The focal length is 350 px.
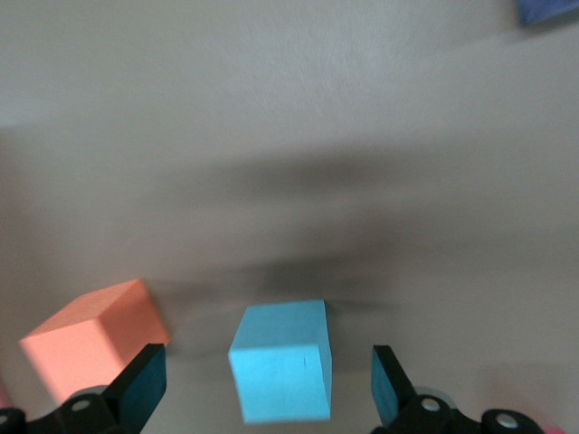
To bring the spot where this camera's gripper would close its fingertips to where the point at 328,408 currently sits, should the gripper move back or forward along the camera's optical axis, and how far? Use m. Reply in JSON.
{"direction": "forward", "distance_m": 0.070}

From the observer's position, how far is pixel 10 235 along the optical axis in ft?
0.943

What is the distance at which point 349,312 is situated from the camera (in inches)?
11.02

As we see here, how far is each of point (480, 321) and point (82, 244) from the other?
0.323 metres

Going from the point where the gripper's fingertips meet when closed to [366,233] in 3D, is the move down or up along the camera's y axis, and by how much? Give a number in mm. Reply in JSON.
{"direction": "up", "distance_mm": 53}

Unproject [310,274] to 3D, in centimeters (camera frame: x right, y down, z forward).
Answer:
(1.4, 4.2, 27.3)

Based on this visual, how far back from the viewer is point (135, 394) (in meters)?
0.121

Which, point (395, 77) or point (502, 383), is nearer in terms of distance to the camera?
point (395, 77)

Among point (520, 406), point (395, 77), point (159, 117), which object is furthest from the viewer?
point (520, 406)

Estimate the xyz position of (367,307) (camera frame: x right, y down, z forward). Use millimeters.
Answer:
(60, 69, 277)

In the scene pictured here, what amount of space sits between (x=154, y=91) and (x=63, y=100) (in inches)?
2.70

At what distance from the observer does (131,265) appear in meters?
0.285

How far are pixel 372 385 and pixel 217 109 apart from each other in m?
0.193

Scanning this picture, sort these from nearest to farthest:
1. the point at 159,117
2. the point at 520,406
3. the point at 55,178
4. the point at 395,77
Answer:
the point at 395,77
the point at 159,117
the point at 55,178
the point at 520,406

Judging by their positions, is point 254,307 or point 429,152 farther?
point 254,307

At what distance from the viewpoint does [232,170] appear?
0.252 m

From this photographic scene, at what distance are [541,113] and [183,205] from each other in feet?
0.825

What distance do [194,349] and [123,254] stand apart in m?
0.102

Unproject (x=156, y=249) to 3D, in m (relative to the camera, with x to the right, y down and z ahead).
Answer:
(-0.108, 0.022, 0.278)

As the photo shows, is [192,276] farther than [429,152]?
Yes

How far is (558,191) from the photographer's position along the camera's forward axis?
0.235m

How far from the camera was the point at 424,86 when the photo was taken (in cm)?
22.3

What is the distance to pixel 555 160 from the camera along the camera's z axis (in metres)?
0.229

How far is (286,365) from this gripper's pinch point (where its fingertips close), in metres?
0.070

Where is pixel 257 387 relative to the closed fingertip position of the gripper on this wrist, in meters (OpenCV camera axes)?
(-0.013, 0.049, 0.069)

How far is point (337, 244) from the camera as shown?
0.263 m

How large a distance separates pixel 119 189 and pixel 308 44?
17.2 cm
